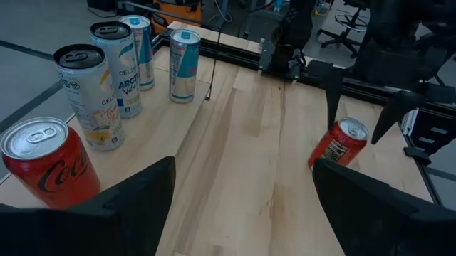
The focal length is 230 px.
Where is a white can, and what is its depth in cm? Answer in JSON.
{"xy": [83, 67], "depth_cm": 26.3}
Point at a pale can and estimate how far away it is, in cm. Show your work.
Pixel: (138, 22)
Endpoints: (133, 15), (153, 85)
Apparent span = sqrt((153 - 133)^2 + (85 - 15)^2) = 73 px
Physical span: about 13.8 cm
Depth = focal length * physical span / apparent span = 230 * 13.8 / 73 = 43.5 cm
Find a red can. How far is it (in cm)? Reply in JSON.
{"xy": [45, 156], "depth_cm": 21.5}
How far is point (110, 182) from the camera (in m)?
0.334
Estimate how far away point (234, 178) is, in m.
0.430
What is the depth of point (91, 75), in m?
0.269
